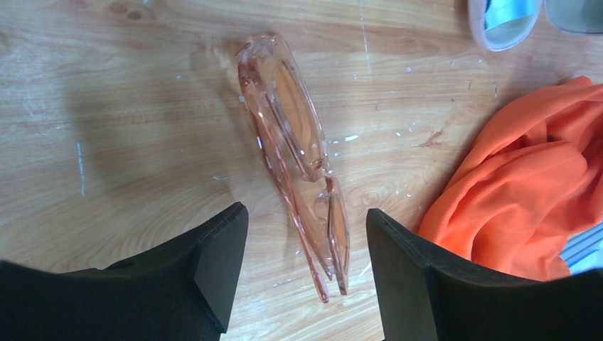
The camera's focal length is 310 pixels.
Is the TCP nearer the orange cloth near column 526, row 185 or the sunglasses near column 294, row 153?
That would be the sunglasses.
